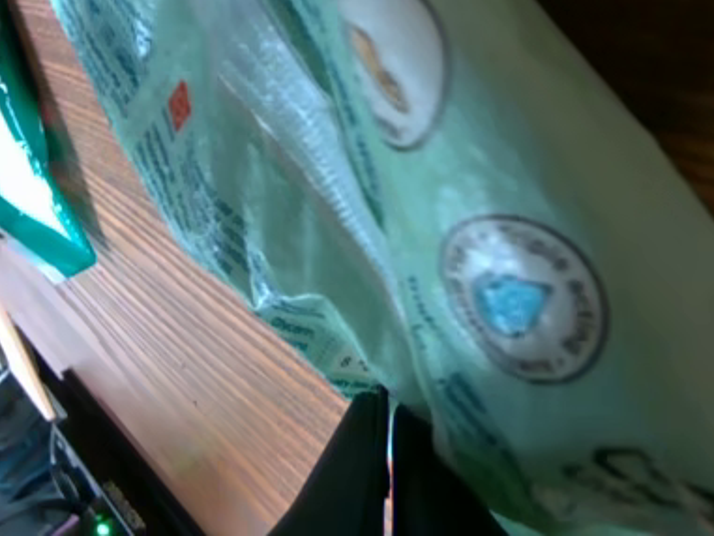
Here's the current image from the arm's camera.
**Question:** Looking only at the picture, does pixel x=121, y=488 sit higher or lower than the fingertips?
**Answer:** lower

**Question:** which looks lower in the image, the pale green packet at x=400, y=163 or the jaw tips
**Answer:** the jaw tips

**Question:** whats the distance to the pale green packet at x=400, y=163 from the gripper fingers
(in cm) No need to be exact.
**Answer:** 5 centimetres

